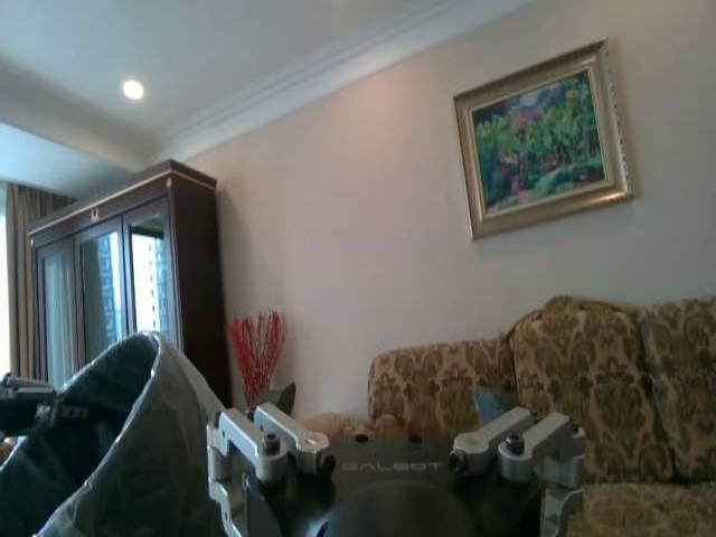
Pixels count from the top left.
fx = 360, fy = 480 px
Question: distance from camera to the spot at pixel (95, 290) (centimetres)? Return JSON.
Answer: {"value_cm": 265.1}

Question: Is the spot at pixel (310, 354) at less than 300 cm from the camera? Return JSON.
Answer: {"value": true}

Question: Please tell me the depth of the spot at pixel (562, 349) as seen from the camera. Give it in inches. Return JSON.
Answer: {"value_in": 65.6}

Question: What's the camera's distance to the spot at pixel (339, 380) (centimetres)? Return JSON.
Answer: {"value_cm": 234.3}

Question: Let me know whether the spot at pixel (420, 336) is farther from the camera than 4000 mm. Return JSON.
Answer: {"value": false}

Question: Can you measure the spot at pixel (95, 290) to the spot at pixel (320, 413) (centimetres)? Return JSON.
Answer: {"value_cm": 180.7}

